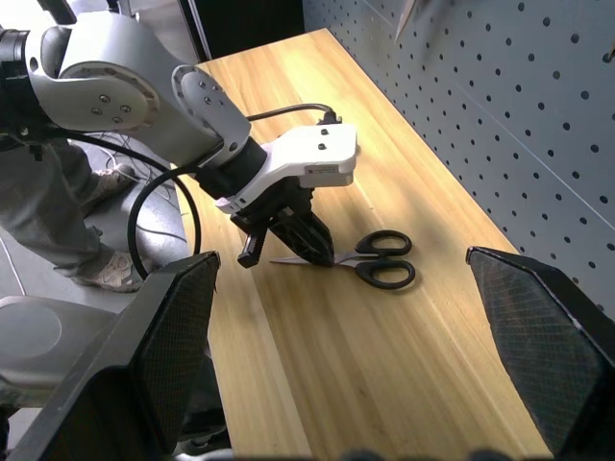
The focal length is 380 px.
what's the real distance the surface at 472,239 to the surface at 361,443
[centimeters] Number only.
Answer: 20.6
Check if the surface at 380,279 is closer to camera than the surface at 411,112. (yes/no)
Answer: yes
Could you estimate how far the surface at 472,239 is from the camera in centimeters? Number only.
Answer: 35.8
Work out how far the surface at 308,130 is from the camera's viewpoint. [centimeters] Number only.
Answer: 28.4
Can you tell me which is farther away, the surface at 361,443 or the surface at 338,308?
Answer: surface at 338,308
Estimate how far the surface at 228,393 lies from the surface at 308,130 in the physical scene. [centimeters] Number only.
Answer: 21.8
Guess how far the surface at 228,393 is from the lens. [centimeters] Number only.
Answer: 30.5
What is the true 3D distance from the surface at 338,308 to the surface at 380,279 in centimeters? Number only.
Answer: 4.8
